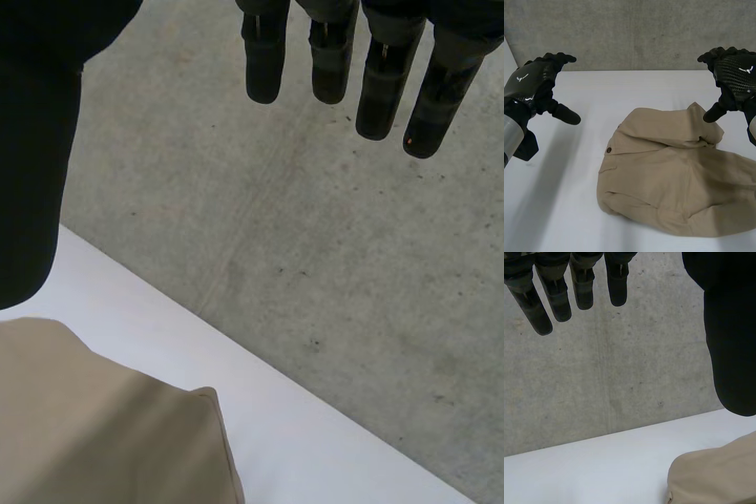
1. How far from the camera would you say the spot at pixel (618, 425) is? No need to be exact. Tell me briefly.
Close to 0.76 metres.
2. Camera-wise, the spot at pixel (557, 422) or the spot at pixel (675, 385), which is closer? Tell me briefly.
The spot at pixel (557, 422) is closest.
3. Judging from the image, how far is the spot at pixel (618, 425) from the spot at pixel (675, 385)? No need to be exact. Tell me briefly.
About 0.28 metres.
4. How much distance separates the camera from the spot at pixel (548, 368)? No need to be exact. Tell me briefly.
0.66 metres from the camera.
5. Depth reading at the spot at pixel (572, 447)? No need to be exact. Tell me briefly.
Roughly 0.66 metres from the viewpoint.
